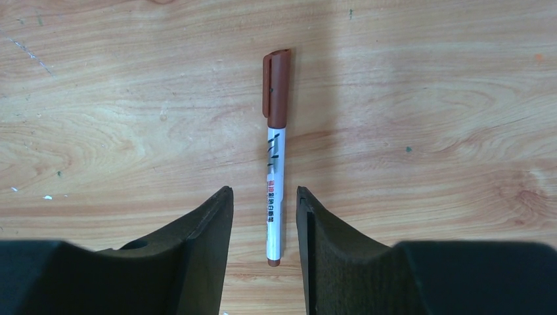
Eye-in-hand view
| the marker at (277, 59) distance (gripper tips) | 0.069 meters |
